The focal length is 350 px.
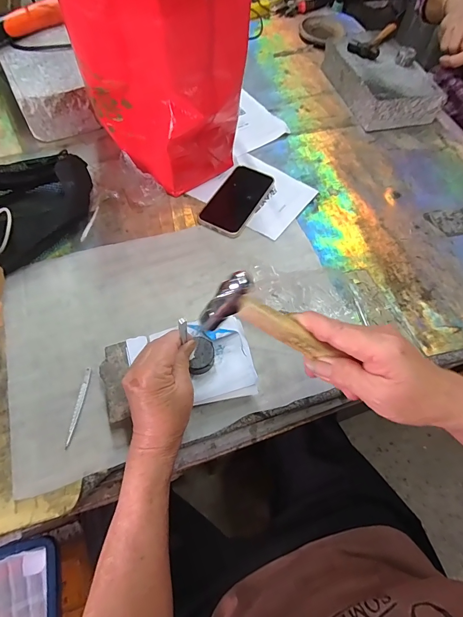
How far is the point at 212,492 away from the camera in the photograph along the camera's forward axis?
32.32 inches

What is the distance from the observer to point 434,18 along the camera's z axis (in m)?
0.77

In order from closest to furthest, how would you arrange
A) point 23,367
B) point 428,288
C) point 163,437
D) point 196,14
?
point 163,437 → point 196,14 → point 23,367 → point 428,288

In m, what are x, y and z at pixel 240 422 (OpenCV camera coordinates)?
(0.010, 0.132, 0.405)

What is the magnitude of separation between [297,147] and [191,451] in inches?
21.49

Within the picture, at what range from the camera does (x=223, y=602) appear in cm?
36.4

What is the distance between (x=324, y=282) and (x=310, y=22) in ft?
2.34

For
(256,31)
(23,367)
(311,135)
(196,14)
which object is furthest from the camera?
(256,31)

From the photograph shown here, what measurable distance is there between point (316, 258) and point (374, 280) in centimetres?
9.3

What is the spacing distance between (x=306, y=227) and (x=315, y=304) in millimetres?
140

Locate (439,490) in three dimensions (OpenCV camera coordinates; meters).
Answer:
(0.512, 0.448, 0.865)

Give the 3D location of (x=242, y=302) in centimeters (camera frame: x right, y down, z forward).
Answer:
(0.8, -0.5, 26.1)

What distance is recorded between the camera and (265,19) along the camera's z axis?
33.09 inches

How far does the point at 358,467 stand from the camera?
47.4 cm

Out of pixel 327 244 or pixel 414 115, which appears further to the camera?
pixel 414 115

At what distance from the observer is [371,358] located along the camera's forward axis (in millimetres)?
242

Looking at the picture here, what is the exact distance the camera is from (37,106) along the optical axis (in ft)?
1.82

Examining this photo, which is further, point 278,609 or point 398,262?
point 398,262

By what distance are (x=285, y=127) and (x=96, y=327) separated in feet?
1.64

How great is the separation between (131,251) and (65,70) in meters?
0.34

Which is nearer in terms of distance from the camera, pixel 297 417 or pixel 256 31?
pixel 297 417

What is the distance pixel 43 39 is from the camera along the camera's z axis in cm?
61.8

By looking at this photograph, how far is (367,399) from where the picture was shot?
0.25 meters
